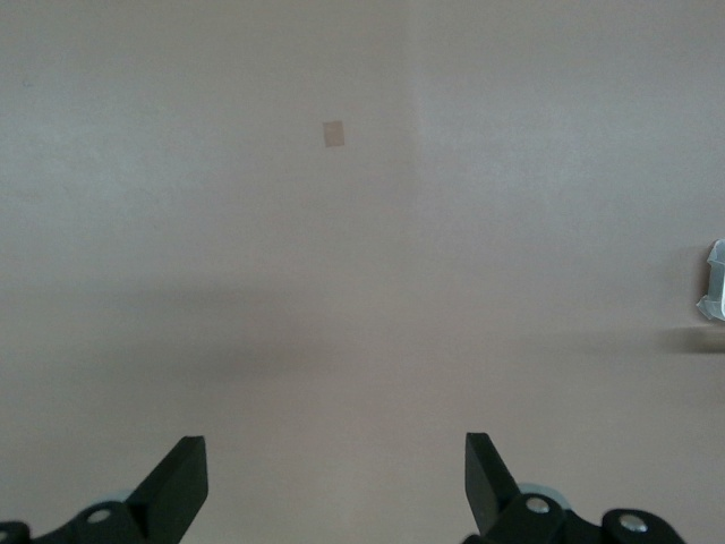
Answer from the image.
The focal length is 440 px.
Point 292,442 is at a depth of 588 mm.
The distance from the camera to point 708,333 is 568 mm.
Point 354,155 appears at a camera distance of 532 mm.
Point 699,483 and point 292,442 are 560 mm apart.
